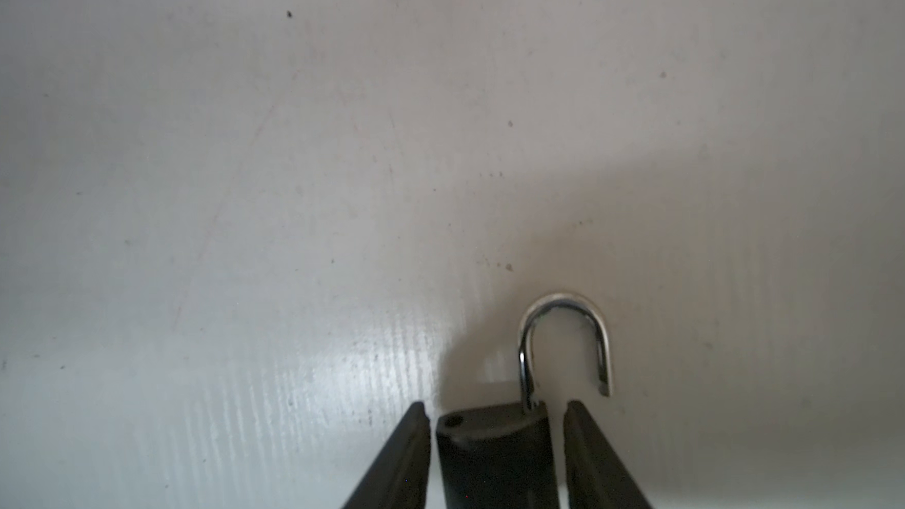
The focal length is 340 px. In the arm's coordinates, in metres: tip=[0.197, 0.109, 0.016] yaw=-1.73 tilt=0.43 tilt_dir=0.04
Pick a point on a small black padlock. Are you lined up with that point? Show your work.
Small black padlock: at (496, 462)
Where the gripper would land: (494, 420)
Gap right in the picture: about 0.001 m
Gap up in the picture: about -0.004 m
Picture right, in the arm's axes = (cos(yaw), sin(yaw)) = (cos(-1.73), sin(-1.73)) = (-0.159, -0.987)
Picture up, in the arm's axes = (-sin(yaw), cos(yaw)) = (0.987, -0.159)
Move = gap right * picture right + gap up * picture up = 0.001 * (-0.159, -0.987) + (-0.004) * (0.987, -0.159) = (-0.004, 0.000) m
Goal = tip + move = (0.197, 0.109) + (-0.004, 0.000) = (0.193, 0.109) m
Distance to move = sqrt((-0.004)^2 + 0.000^2) = 0.004 m
Lined up (within 0.02 m)? 0.004 < 0.02, so yes
